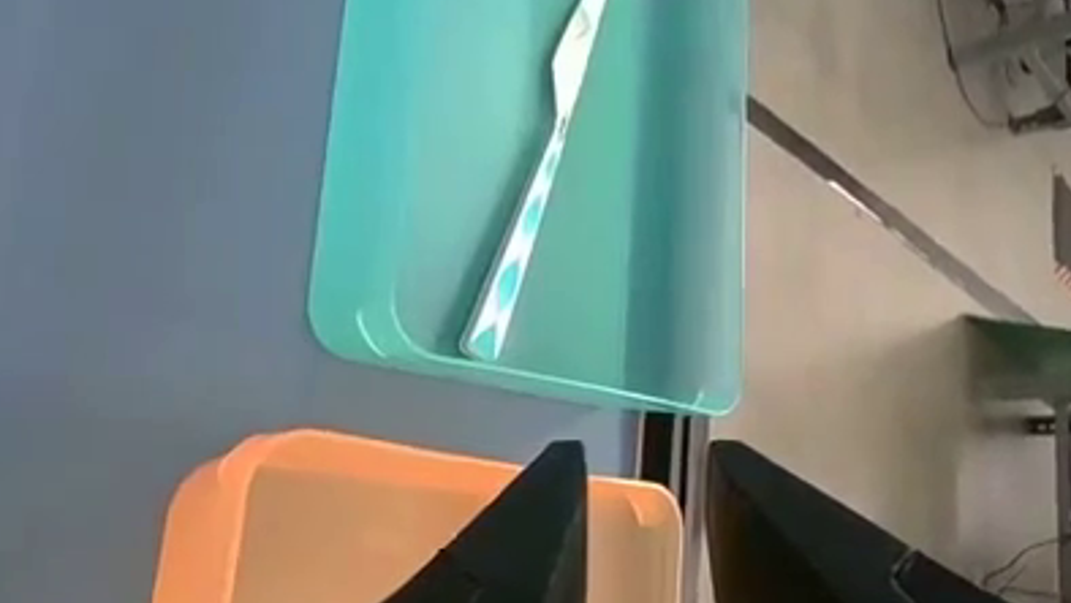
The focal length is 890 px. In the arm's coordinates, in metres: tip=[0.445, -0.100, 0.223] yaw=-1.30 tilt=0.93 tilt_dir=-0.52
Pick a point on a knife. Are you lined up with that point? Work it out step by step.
Knife: at (493, 313)
Going straight down, the gripper lands at: (110, 522)
Gap right in the image ≈ 0.138 m
Gap up in the image ≈ 0.092 m
Image right, in the arm's axes = (cos(yaw), sin(yaw)) = (cos(-1.30), sin(-1.30)) = (0.267, -0.964)
Image up, in the arm's axes = (-sin(yaw), cos(yaw)) = (0.964, 0.267)
Move = gap right × image right + gap up × image up = 0.138 × (0.267, -0.964) + 0.092 × (0.964, 0.267) = (0.126, -0.108) m
New position = tip + move = (0.445, -0.100) + (0.126, -0.108) = (0.571, -0.208) m
Distance to move = √(0.126² + (-0.108)²) = 0.166 m
Lined up (within 0.02 m)? 0.166 ≥ 0.02, so no
